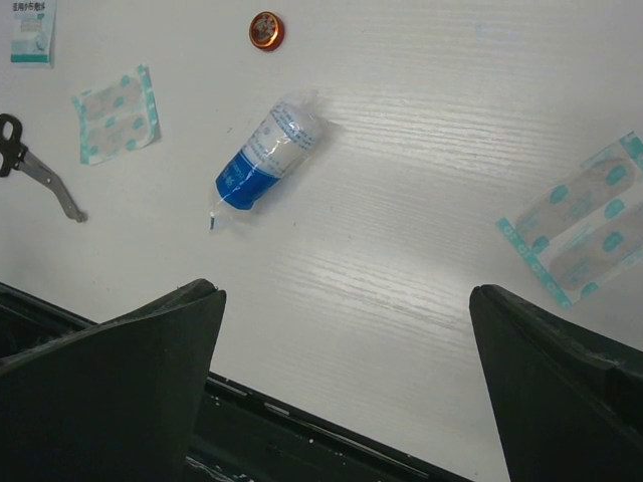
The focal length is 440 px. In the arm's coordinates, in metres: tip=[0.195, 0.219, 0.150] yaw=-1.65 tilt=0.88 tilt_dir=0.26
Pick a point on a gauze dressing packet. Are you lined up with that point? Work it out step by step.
Gauze dressing packet: at (617, 211)
Where the gripper would land, going straight down: (428, 254)
Offset right in the image: about 0.107 m
Offset up in the image: about 0.029 m
Image right, in the arm's axes = (cos(yaw), sin(yaw)) = (cos(-1.65), sin(-1.65)) = (-0.079, -0.997)
Image up, in the arm's axes = (-sin(yaw), cos(yaw)) = (0.997, -0.079)
Move = offset right * image right + offset up * image up = 0.107 * (-0.079, -0.997) + 0.029 * (0.997, -0.079) = (0.020, -0.109) m
Target = tip + move = (0.195, 0.219) + (0.020, -0.109) = (0.215, 0.110) m
Length of the move = sqrt(0.020^2 + (-0.109)^2) = 0.111 m
Lined up (within 0.02 m)? 0.111 >= 0.02, so no
